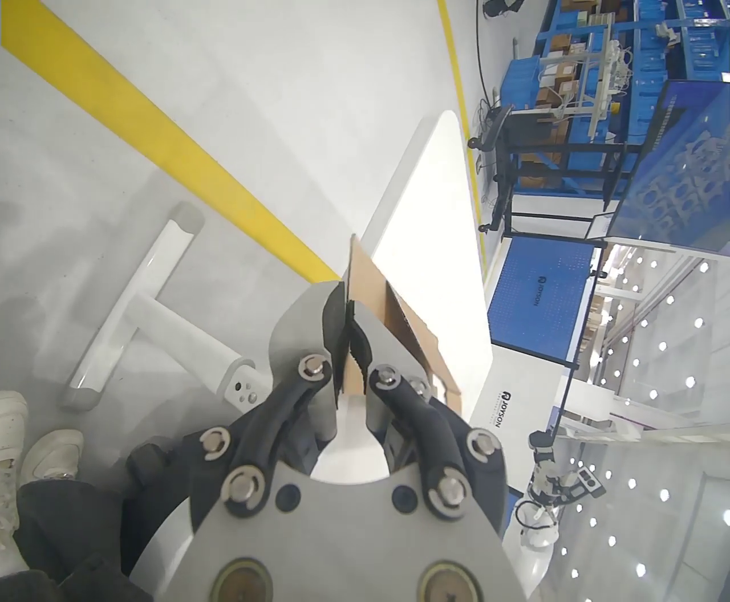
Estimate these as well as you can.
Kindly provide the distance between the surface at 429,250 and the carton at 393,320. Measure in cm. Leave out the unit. 9.8
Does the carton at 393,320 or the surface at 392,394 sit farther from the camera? carton at 393,320
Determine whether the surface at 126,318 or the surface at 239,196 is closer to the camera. surface at 126,318
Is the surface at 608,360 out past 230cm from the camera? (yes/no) Yes.
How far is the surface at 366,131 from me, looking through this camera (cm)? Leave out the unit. 104.1
